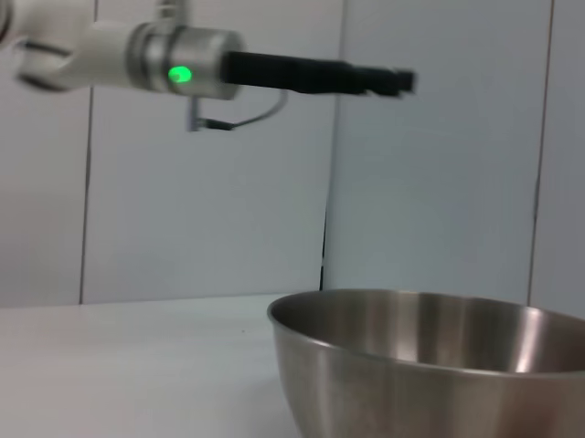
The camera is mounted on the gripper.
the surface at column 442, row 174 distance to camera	78.6 cm
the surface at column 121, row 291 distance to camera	80.8 cm
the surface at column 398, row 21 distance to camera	84.8 cm
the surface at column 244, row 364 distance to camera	54.7 cm
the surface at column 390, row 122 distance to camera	86.5 cm
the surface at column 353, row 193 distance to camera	94.1 cm
